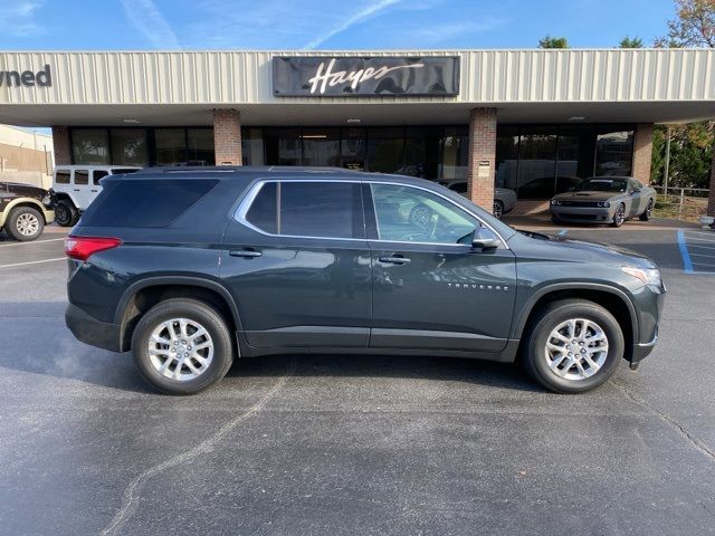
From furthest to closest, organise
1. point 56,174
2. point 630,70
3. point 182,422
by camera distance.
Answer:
1. point 56,174
2. point 630,70
3. point 182,422

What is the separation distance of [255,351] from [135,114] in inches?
583

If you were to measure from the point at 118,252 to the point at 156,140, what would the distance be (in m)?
18.6

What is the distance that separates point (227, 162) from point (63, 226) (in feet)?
21.4

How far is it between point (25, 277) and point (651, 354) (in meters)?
9.34

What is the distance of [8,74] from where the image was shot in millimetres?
13797

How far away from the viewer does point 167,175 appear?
4.30 metres

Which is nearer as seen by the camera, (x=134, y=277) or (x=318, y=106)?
(x=134, y=277)

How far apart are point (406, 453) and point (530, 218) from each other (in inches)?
685

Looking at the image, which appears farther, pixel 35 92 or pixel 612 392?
pixel 35 92

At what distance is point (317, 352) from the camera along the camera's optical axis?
4242 mm

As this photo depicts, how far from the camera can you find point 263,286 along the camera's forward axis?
13.2 ft

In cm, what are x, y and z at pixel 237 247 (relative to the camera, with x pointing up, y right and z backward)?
(16, -93, -404)

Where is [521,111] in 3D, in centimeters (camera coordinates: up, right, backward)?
(476, 497, -1579)

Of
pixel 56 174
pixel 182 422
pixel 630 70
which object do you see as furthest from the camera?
pixel 56 174

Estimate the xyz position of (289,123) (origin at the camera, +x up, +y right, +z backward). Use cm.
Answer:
(538, -251, -1934)

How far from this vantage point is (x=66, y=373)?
4645mm

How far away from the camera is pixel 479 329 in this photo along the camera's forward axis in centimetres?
406

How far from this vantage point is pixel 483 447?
337 cm

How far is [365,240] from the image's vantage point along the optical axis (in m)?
4.03

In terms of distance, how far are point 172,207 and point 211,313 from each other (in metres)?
0.92

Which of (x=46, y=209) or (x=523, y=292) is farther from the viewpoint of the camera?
(x=46, y=209)

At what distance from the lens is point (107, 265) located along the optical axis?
13.4 ft
